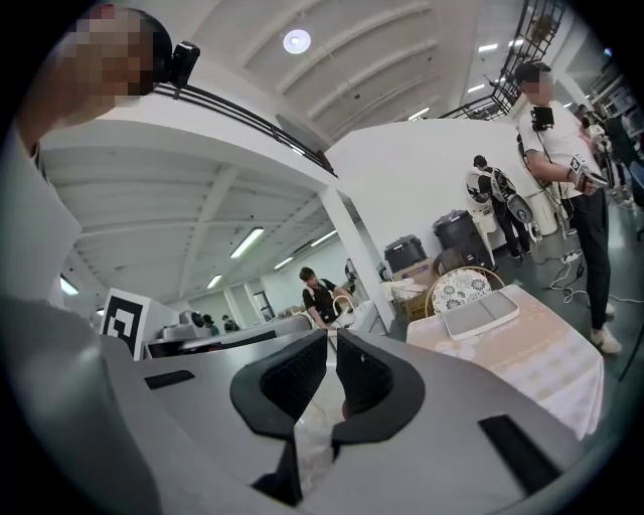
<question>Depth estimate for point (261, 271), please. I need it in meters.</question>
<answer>4.722 meters</answer>
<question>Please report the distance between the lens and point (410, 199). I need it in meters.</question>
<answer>2.361 meters</answer>
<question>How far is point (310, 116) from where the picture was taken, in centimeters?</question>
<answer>383.1 centimeters</answer>
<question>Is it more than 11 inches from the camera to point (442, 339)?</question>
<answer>yes</answer>
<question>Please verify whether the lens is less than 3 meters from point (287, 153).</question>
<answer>yes</answer>
